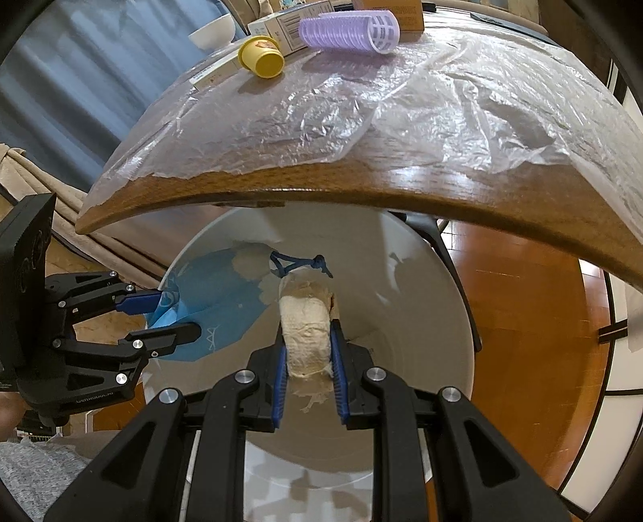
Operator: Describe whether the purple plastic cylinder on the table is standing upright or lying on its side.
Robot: The purple cylinder is lying on its side.
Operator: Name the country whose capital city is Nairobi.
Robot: Nairobi is the capital of Kenya.
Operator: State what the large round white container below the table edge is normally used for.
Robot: Holding rubbish or other items
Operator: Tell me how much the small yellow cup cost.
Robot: I can't tell what the yellow cup cost from the photo.
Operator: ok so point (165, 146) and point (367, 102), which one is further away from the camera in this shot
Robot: point (165, 146)
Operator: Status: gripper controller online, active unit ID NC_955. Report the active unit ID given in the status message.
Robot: The active unit ID is NC_955.
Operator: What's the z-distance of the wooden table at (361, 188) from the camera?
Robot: 0.08 m
